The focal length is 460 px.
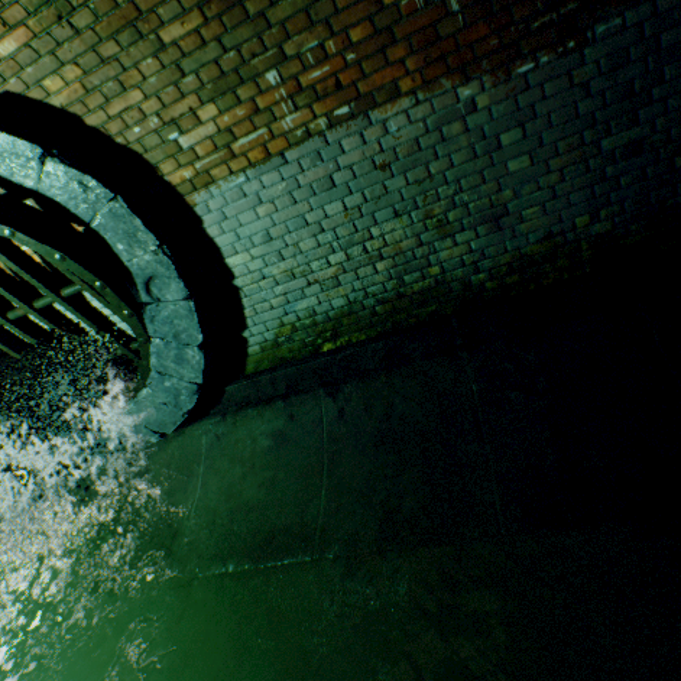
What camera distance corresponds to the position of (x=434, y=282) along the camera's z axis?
11.5 ft

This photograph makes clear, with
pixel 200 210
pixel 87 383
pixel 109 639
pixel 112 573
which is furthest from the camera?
pixel 87 383

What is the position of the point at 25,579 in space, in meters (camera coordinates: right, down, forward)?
(-2.84, 2.12, 4.48)

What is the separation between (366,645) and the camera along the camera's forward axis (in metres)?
2.82

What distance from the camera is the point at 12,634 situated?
13.8 feet

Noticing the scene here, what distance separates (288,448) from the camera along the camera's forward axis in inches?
157

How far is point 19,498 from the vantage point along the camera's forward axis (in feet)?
17.3

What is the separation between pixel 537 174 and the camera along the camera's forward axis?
9.54 feet

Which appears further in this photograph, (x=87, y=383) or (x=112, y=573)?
(x=87, y=383)

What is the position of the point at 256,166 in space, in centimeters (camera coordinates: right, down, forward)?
(-58, -121, 310)

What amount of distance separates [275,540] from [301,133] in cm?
285

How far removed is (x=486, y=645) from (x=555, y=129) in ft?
9.63

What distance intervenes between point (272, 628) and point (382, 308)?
2.29m

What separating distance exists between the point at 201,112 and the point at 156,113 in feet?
0.99

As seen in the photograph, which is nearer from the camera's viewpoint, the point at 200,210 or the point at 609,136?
the point at 609,136

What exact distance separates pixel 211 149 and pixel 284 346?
1.73 meters

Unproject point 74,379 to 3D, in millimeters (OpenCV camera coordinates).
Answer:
(-2535, 344, 4530)

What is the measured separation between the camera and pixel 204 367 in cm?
400

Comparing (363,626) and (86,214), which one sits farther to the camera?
(86,214)

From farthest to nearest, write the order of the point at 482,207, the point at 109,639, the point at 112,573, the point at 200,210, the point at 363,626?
the point at 112,573, the point at 109,639, the point at 200,210, the point at 482,207, the point at 363,626

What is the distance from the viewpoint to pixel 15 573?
181 inches

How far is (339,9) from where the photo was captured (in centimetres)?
243

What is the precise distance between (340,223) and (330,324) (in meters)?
0.92
